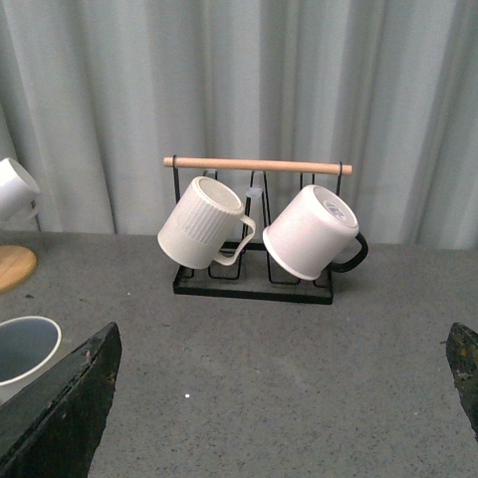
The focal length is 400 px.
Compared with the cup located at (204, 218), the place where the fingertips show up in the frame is lower.
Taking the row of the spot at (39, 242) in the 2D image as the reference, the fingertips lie below it.
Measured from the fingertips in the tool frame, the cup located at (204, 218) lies 0.057 metres to the left, 0.146 metres down and 0.358 metres forward.
